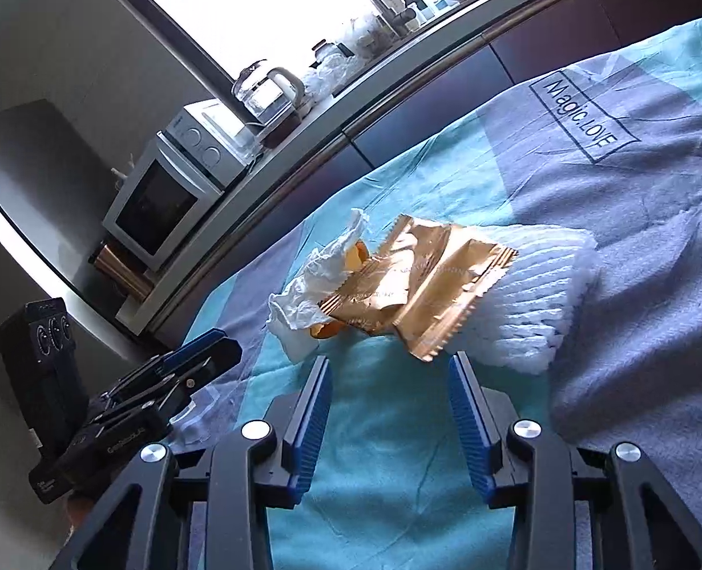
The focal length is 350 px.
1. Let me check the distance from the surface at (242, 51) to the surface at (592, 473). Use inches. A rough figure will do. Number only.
56
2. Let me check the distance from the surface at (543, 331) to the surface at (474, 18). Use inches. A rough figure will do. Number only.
26
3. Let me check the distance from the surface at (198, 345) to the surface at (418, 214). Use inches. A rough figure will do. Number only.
8
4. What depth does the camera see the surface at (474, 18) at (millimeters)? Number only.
487
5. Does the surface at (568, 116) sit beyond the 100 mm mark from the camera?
yes
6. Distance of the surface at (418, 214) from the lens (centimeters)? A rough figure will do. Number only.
29
